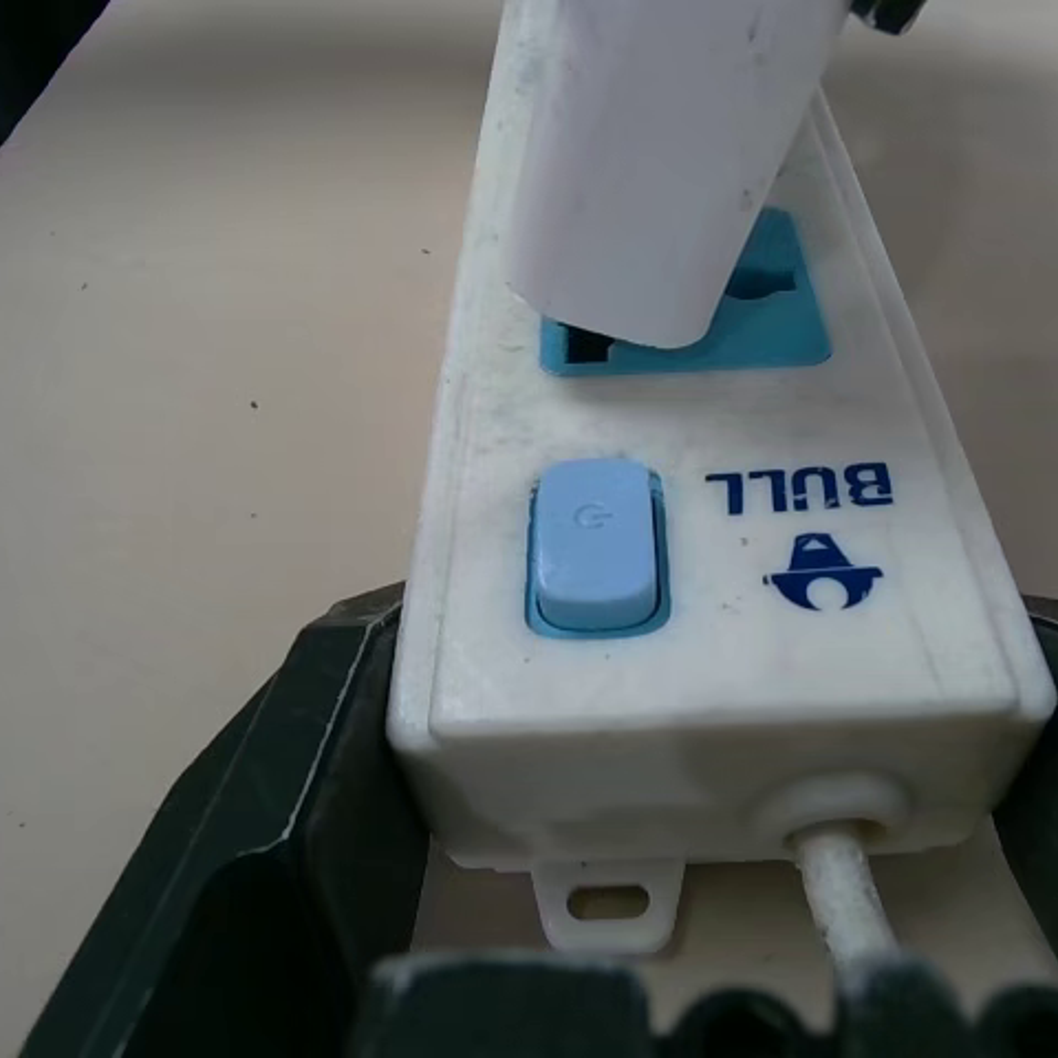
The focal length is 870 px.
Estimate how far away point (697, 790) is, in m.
0.074
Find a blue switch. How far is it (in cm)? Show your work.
Pixel: (591, 512)
Edges: (532, 545), (655, 545)
Span in pixels = 655 - 532 = 123 px
True span ≈ 1.1 cm
Depth = focal length · true span / span in pixels = 870 · 1.1 / 123 = 7.8 cm
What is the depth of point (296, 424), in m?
0.140
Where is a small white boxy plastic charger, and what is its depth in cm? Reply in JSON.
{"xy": [715, 618], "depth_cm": 7.4}
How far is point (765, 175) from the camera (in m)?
0.078
